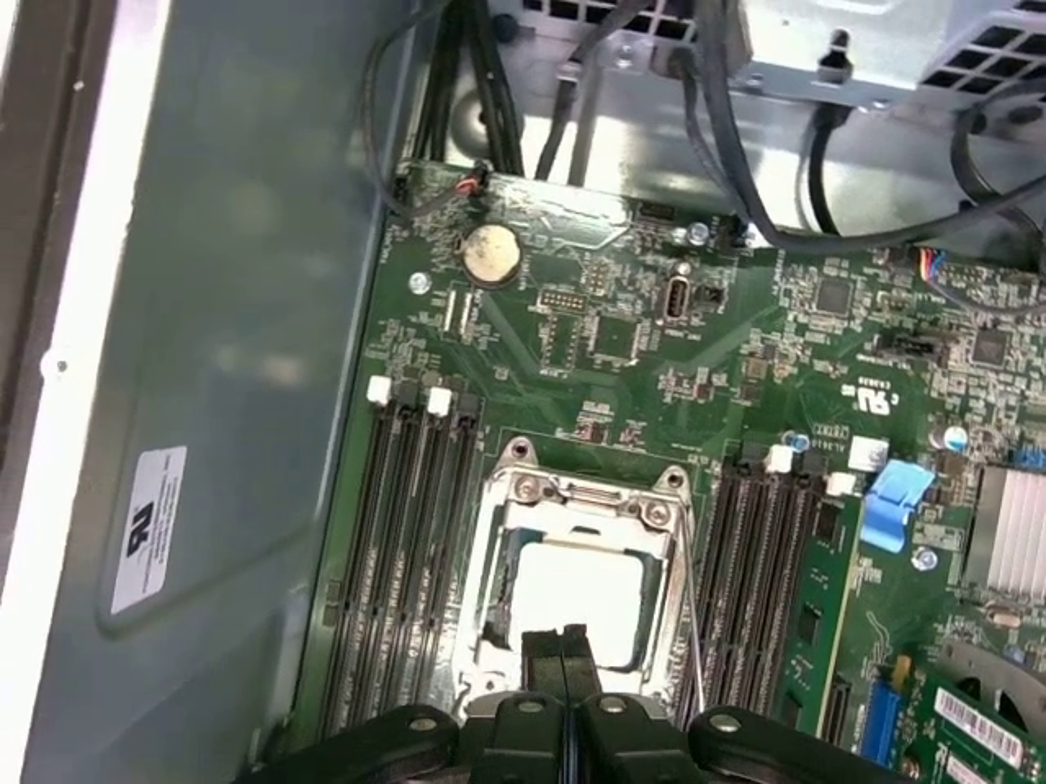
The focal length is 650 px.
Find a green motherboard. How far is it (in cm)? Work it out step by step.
Pixel: (641, 347)
Edges: (340, 461), (986, 465)
Apparent size = √((986 - 340)² + (465 - 461)²) = 646 px
Physical size ≈ 23.0 cm
Depth = focal length · physical size / apparent size = 650 · 23.0 / 646 = 23.1 cm
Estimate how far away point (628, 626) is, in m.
0.221
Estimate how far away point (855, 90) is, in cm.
15.4
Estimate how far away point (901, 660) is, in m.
0.221
